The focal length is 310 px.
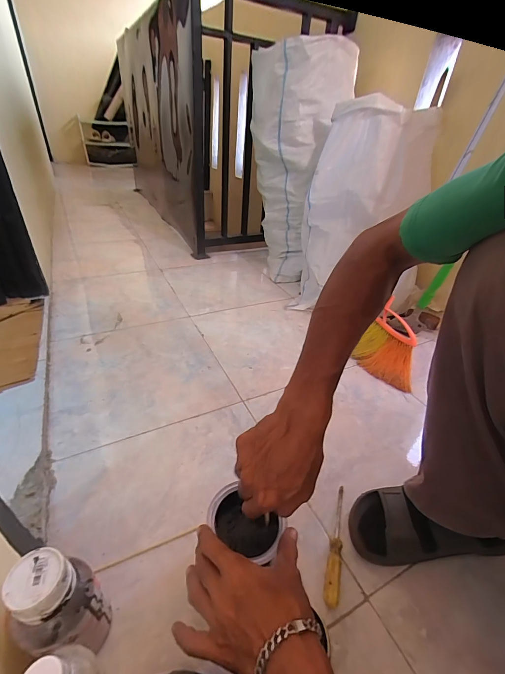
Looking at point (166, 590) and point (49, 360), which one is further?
point (49, 360)

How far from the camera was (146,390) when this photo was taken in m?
0.71

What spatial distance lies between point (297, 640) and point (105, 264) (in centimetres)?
133.9

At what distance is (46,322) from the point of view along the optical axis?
88.7 centimetres

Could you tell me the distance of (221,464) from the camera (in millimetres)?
577

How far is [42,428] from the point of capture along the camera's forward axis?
0.60 metres

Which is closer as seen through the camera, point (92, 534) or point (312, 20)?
point (92, 534)

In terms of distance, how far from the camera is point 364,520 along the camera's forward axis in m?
0.50

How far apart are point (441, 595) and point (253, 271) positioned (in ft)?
3.78

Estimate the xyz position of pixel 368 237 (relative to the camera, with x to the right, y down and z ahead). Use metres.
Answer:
(0.151, -0.129, 0.403)

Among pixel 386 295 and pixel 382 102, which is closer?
pixel 386 295

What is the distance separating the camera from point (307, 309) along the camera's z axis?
3.481ft

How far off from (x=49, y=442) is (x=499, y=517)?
29.13 inches

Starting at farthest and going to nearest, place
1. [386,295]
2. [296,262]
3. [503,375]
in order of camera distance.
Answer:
[296,262], [386,295], [503,375]

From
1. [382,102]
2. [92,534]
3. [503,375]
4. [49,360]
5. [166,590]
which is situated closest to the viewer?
[503,375]

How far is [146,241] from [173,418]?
1.18 m

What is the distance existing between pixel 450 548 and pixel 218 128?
238.8 cm

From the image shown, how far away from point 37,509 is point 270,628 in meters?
0.42

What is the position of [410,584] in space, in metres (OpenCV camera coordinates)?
(0.227, 0.355, 0.445)

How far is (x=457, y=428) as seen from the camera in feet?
1.29

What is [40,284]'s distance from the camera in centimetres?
97.1

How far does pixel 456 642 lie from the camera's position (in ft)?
1.28

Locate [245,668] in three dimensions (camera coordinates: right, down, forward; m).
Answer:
(-0.005, 0.272, 0.255)
